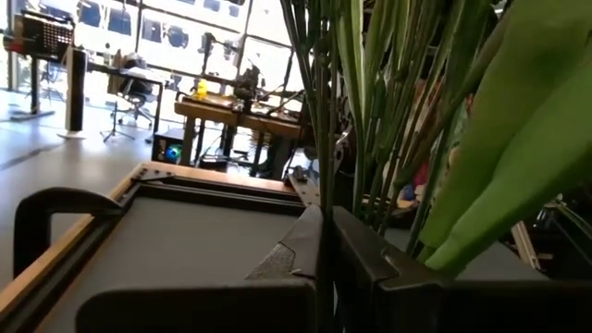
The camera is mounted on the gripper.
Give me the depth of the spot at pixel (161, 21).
3756 millimeters
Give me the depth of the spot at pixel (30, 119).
3288 millimeters
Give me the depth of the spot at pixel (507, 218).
71 millimeters
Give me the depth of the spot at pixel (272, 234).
461 millimeters
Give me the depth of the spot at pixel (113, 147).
3112 millimeters
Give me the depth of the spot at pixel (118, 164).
2747 millimeters
